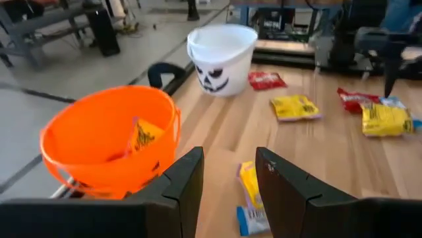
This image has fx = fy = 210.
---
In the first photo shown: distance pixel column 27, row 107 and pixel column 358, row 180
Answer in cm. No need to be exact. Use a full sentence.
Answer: Pixel column 27, row 107 and pixel column 358, row 180 sit about 268 centimetres from each other.
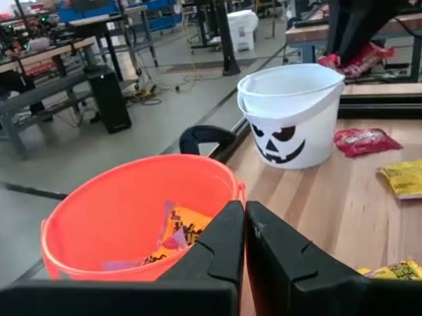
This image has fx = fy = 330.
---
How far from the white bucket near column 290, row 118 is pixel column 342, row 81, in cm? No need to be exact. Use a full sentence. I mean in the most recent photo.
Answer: Taking depth into account, pixel column 342, row 81 and the white bucket near column 290, row 118 are 8 centimetres apart.
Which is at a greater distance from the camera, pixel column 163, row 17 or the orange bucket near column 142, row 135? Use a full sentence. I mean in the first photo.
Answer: Of pixel column 163, row 17 and the orange bucket near column 142, row 135, the one sitting further away is pixel column 163, row 17.
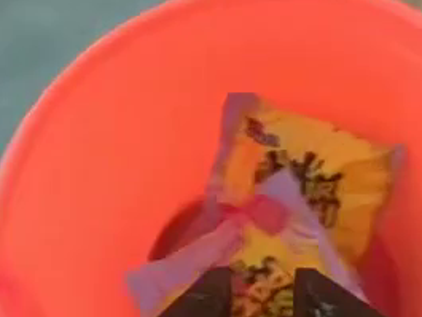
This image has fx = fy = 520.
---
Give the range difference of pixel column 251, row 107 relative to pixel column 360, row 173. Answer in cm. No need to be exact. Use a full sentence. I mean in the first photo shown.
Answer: Pixel column 251, row 107 sits deeper in the scene than pixel column 360, row 173, by 14 centimetres.
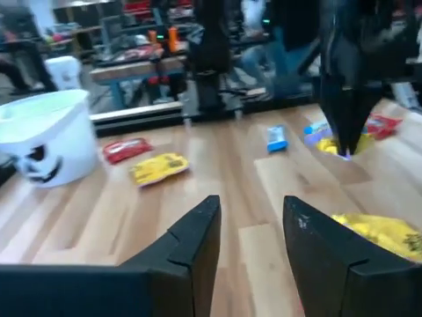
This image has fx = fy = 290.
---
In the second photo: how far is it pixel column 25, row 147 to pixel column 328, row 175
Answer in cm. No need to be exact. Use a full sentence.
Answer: The segment joining pixel column 25, row 147 and pixel column 328, row 175 has a length of 347 centimetres.
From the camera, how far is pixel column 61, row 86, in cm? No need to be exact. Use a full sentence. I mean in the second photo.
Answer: The distance between the lens and pixel column 61, row 86 is 337 centimetres.
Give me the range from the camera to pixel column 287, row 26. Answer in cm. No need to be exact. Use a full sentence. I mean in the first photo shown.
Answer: The distance from the camera to pixel column 287, row 26 is 278 centimetres.
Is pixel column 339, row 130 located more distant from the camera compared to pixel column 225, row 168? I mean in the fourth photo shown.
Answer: no
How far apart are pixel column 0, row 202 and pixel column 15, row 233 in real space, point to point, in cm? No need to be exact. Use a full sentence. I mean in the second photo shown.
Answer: Measured point to point, pixel column 0, row 202 and pixel column 15, row 233 are 52 centimetres apart.
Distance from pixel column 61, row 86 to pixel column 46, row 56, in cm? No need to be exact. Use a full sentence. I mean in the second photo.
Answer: Between pixel column 46, row 56 and pixel column 61, row 86, the distance is 31 centimetres.
